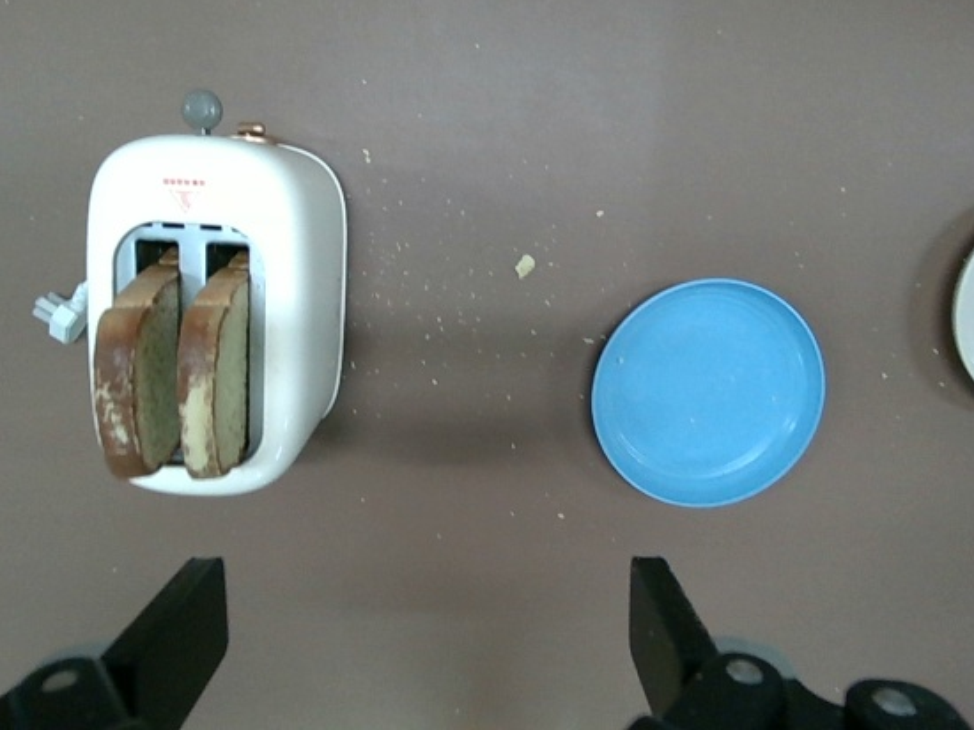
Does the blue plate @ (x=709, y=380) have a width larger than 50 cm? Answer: no
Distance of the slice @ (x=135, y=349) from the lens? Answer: The camera is 34.3 cm from the slice @ (x=135, y=349).
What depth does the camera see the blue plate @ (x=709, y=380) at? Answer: Close to 58.8 cm.
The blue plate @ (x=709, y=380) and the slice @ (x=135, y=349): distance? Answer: ~44.8 cm
